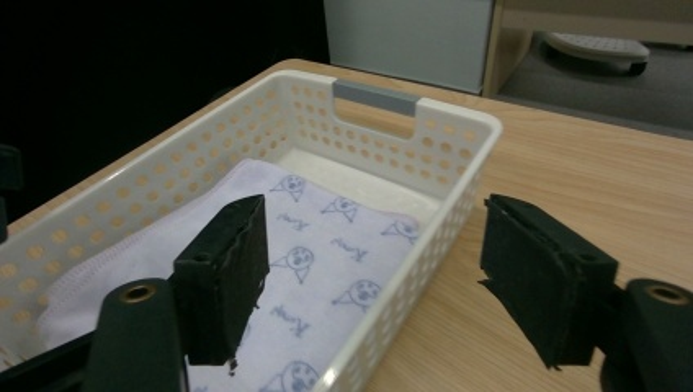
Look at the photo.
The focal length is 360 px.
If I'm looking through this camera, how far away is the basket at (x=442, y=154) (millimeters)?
Around 267 millimeters.
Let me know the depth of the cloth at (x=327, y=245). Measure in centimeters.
Looks like 25.9 centimeters.
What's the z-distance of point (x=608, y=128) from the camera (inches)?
The camera is 13.3 inches from point (x=608, y=128).
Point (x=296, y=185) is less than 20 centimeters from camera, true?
no
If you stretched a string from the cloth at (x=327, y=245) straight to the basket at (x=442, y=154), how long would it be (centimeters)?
Somewhere around 10.9 centimeters.
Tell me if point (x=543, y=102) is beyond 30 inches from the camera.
yes
